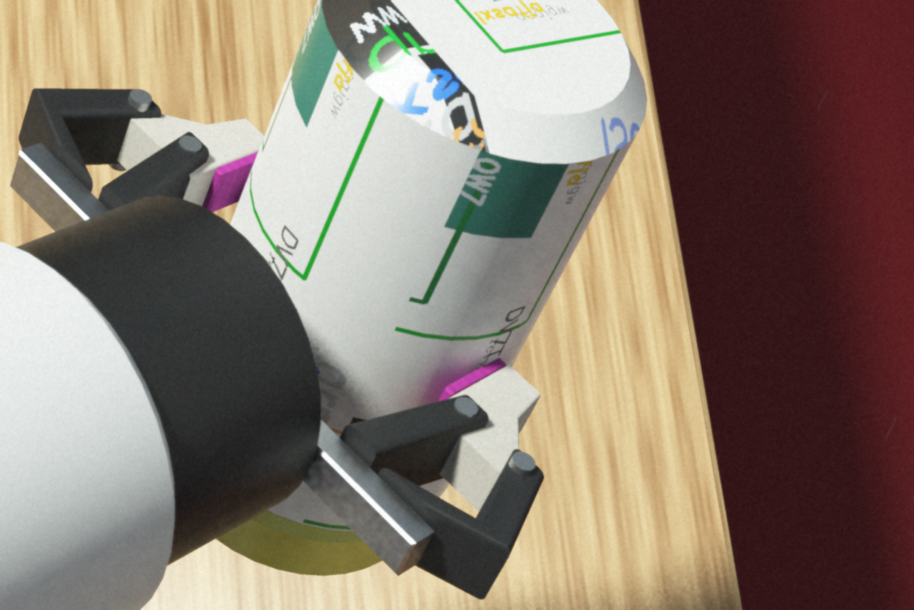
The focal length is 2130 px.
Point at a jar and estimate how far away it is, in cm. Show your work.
Location: (426, 206)
Endpoints: (263, 139), (569, 258)
Size in pixels = sqrt((569 - 263)^2 + (258 - 139)^2) = 328 px
True size ≈ 6.1 cm
Depth = focal length * true size / size in pixels = 2130 * 6.1 / 328 = 39.6 cm
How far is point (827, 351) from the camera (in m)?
1.347
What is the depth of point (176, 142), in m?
0.416
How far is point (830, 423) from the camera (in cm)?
132.7
